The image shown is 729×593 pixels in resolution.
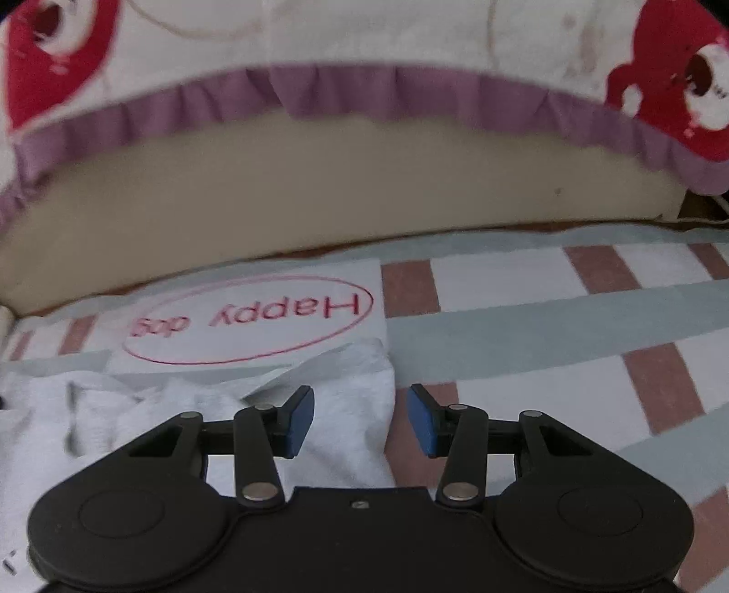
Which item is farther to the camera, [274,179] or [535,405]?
[274,179]

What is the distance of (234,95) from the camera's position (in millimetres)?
203

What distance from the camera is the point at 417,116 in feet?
0.715

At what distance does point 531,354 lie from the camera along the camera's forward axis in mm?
210

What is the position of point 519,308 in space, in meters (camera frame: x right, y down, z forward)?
(0.119, -0.007, 0.236)

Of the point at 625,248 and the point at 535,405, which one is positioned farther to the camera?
the point at 625,248

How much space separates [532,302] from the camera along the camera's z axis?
0.775 ft

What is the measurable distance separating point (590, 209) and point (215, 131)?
354 mm

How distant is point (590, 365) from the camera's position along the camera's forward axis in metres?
0.194

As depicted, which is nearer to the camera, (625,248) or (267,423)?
(267,423)

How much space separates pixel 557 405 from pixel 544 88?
223 mm

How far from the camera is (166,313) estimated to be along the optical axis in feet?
0.971

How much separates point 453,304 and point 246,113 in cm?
21.7

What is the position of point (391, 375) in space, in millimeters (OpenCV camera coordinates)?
(19, 35, 208)

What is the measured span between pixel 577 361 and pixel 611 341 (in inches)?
1.50

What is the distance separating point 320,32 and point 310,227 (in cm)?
17.6

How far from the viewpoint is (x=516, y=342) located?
218mm

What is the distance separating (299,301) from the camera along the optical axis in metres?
0.273

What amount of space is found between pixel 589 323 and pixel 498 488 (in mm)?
146

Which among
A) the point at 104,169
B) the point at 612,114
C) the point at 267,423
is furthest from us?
the point at 104,169

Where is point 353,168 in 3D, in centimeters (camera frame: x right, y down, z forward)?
(-0.5, -12.2, 26.1)

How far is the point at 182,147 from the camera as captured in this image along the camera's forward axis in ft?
0.775

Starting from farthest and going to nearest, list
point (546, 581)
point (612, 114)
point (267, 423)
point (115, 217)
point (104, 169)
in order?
point (115, 217)
point (104, 169)
point (612, 114)
point (267, 423)
point (546, 581)
